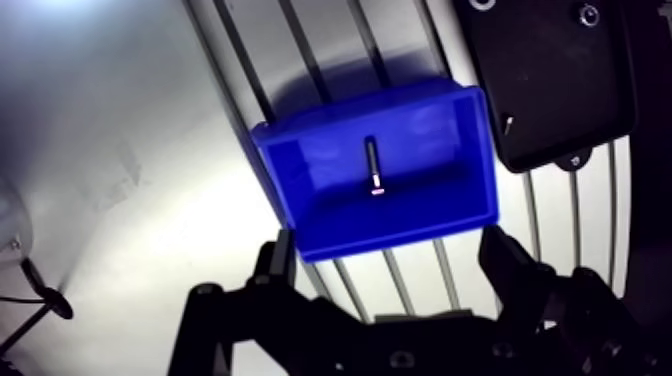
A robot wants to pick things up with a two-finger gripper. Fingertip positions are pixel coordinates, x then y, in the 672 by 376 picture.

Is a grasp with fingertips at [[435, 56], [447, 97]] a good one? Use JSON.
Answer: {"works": false, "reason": "off_balance"}

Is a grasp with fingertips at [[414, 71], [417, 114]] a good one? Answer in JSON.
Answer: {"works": true}

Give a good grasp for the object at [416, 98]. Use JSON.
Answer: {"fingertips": [[366, 84], [384, 122]]}

